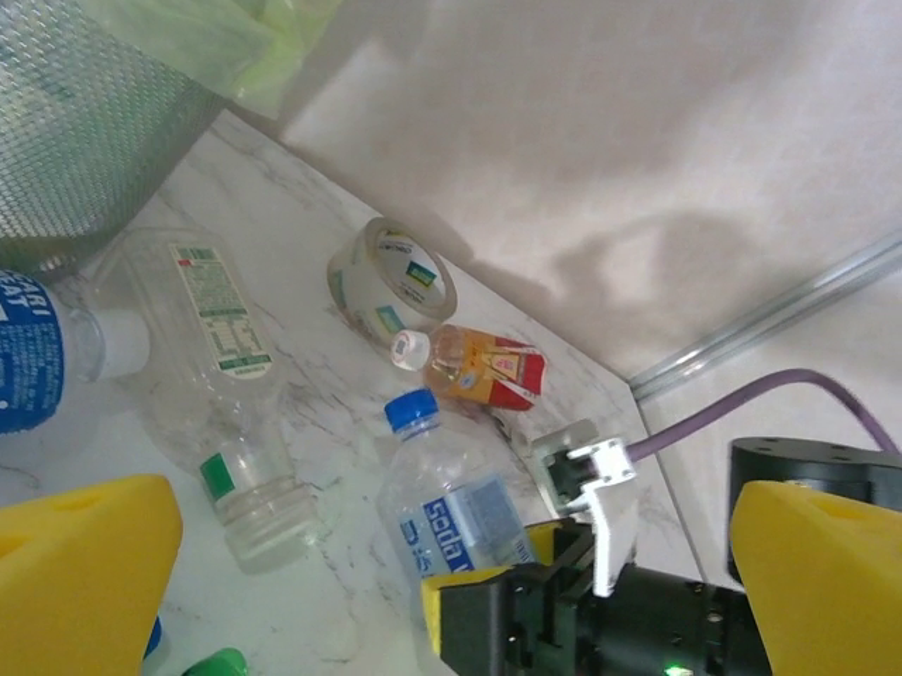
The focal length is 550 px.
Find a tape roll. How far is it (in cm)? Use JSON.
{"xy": [392, 288], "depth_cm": 41.2}
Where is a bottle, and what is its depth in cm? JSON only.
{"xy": [471, 365], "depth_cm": 42.6}
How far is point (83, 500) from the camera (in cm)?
8.2
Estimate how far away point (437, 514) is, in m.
0.303
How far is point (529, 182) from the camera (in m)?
0.567
